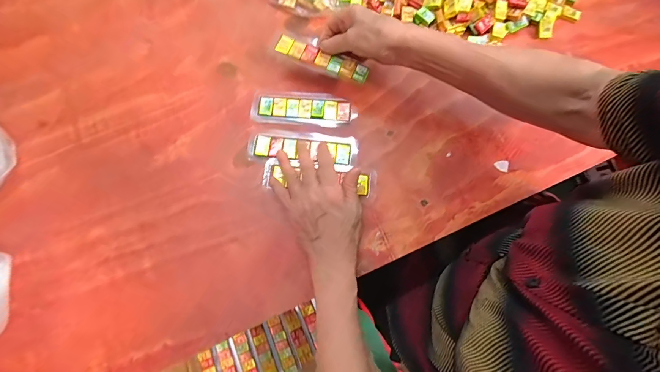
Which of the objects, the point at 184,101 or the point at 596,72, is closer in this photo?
the point at 596,72

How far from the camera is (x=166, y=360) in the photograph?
0.324 metres

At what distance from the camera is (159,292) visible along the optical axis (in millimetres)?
346

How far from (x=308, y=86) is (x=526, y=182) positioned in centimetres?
30.9

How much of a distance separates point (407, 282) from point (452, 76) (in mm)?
307

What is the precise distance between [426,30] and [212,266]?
0.354m

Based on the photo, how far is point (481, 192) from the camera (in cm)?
38.5

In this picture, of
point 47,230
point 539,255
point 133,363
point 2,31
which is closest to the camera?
point 539,255

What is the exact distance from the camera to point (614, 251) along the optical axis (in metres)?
0.224

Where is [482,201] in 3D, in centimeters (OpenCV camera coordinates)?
(19.3, 2.0, 38.1)

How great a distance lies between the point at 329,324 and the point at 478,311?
153 millimetres

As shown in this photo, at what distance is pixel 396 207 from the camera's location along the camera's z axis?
376 mm

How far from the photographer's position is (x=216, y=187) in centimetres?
37.9

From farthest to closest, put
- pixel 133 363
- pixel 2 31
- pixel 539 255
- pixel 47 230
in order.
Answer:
pixel 2 31, pixel 47 230, pixel 133 363, pixel 539 255

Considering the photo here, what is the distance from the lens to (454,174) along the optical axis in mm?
392

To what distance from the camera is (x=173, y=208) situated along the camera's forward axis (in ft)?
1.214

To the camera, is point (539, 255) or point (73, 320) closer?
point (539, 255)

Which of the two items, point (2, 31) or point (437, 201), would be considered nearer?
point (437, 201)

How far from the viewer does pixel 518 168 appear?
0.394 meters

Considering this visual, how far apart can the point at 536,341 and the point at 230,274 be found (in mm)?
301

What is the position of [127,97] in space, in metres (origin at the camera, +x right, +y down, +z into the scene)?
(-0.275, -0.119, 0.409)

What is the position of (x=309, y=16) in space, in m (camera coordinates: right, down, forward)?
(-0.029, -0.245, 0.438)

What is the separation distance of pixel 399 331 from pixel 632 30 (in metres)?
0.578
